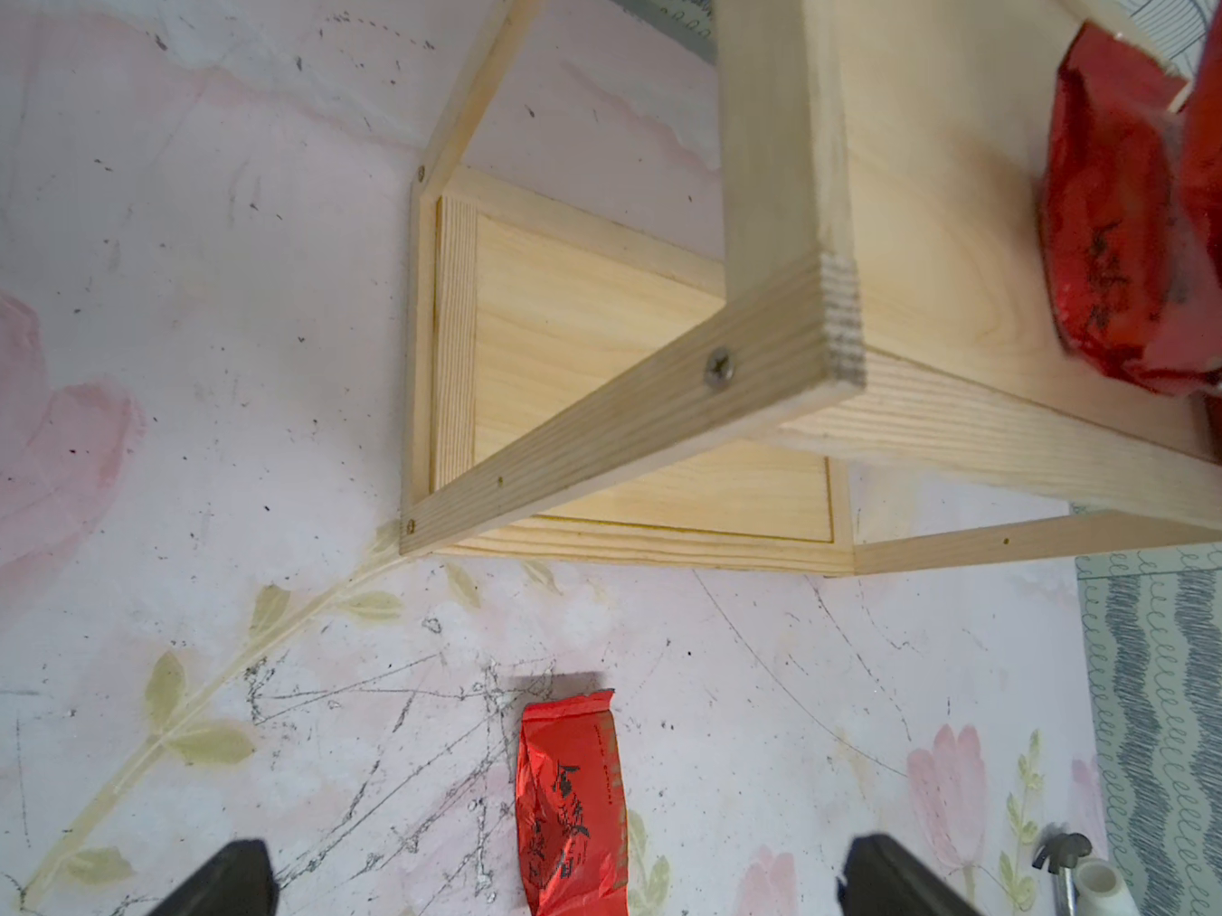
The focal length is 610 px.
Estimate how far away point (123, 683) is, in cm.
22.8
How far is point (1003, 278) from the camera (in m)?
0.160
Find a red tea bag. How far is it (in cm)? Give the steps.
Location: (573, 838)
Opposite edges: (517, 826), (625, 814)
Span in pixels = sqrt((625 - 517)^2 + (826 - 814)^2) = 109 px
Real span ≈ 5.3 cm
Depth = focal length * real span / span in pixels = 610 * 5.3 / 109 = 29.7 cm
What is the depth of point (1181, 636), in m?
0.606
